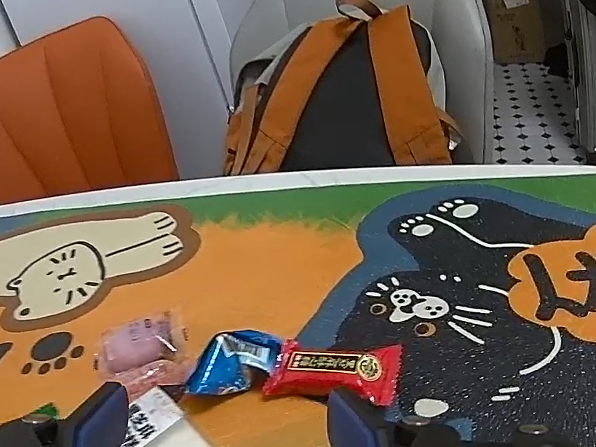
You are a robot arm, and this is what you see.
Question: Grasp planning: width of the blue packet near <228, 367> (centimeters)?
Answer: My estimate is 4.2 cm.

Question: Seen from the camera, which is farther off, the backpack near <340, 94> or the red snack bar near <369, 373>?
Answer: It's the backpack.

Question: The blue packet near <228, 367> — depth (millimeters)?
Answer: Approximately 295 mm.

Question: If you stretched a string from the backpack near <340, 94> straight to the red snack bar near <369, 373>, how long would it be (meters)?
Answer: 0.531 m

